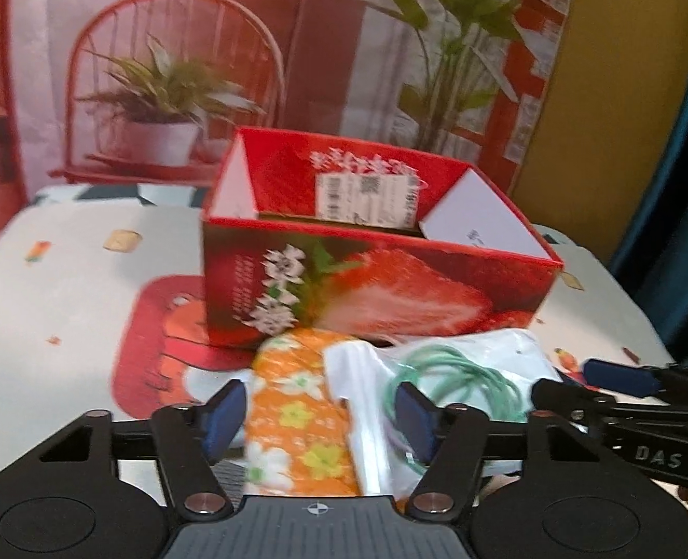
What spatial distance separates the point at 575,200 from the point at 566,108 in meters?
0.20

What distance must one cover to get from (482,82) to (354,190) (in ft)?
1.24

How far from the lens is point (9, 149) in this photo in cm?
52.1

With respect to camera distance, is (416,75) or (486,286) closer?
(486,286)

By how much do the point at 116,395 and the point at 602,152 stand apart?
892 millimetres

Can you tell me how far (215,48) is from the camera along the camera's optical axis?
1.728 ft

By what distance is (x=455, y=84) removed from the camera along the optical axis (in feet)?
2.03

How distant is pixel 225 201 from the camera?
12.73 inches

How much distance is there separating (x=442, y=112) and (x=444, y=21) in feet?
0.58

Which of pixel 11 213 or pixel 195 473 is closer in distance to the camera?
pixel 195 473

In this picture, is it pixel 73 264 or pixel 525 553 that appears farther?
pixel 73 264

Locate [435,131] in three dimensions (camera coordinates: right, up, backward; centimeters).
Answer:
(17.3, 27.8, -67.7)

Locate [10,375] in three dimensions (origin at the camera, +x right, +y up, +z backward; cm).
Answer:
(-29.5, -8.2, -24.0)

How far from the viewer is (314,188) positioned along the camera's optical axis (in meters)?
0.47

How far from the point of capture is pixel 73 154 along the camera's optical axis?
1.910 ft

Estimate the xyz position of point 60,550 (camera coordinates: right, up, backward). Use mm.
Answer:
(-42, -40, -35)

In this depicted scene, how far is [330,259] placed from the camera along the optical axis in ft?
0.90

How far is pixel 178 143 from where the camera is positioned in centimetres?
62.3

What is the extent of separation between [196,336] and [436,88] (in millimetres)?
576

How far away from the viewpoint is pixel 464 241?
0.43 metres

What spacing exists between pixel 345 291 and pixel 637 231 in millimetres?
700

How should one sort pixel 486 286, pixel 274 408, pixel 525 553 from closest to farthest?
pixel 525 553
pixel 274 408
pixel 486 286

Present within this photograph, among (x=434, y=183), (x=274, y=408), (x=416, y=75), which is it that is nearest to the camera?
(x=274, y=408)
